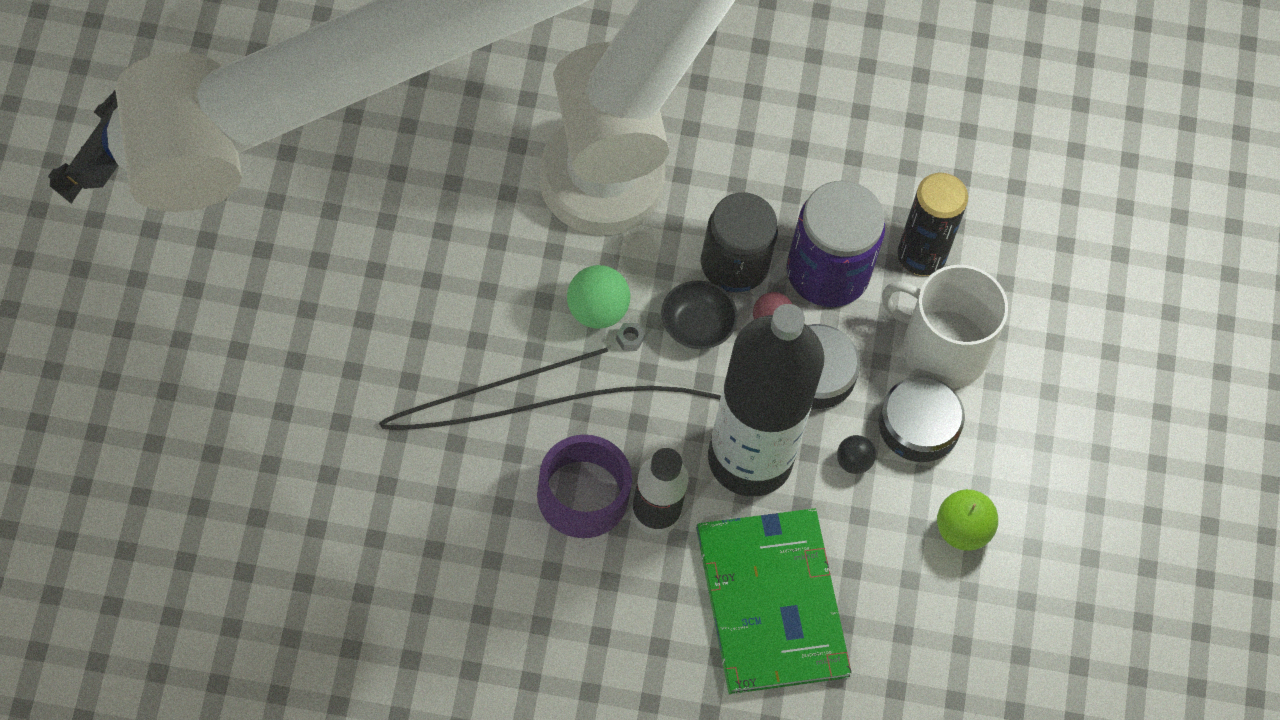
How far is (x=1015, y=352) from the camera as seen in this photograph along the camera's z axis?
3125mm

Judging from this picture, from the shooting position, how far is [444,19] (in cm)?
267.9

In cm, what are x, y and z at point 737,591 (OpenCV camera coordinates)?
(9.7, 23.0, 296.7)

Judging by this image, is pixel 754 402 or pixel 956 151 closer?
pixel 754 402

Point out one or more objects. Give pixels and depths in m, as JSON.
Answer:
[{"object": "bottle", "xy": [660, 492], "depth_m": 2.917}, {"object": "can", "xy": [932, 223], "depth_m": 3.054}]

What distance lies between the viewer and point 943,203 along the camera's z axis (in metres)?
3.043

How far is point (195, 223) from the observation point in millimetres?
3114

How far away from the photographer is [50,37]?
10.498ft

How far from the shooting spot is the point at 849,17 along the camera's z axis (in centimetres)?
329.4

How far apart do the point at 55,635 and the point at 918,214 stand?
0.962 meters

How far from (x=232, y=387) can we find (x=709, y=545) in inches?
20.09

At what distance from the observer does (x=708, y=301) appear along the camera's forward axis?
122.62 inches

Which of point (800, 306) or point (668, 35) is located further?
point (800, 306)

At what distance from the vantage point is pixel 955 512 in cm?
298.0

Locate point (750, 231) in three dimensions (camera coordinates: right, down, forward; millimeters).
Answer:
(113, -131, 3054)

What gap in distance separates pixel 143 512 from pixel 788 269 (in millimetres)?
712

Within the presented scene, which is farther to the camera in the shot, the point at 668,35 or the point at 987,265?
the point at 987,265

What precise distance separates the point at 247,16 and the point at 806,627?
91.0 cm
